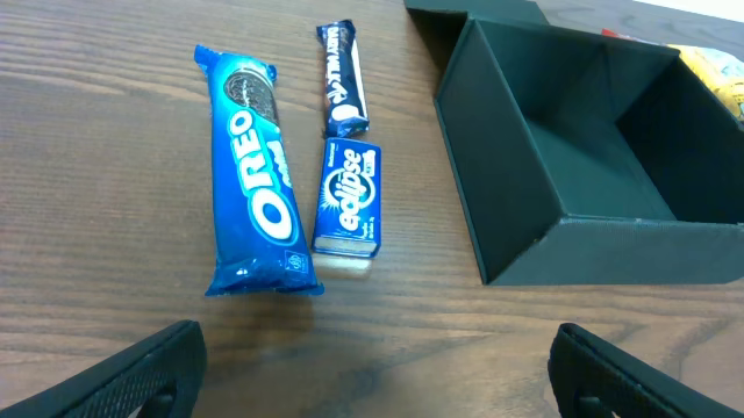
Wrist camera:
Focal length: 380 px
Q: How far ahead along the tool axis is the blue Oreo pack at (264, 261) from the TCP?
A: 8.0 cm.
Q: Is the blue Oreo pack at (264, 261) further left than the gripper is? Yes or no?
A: Yes.
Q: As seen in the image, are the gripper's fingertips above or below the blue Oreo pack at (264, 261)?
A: Below.
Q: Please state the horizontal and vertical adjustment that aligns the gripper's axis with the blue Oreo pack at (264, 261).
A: Left 5.2 cm; down 2.9 cm.
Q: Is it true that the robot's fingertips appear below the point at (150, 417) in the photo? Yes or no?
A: No.
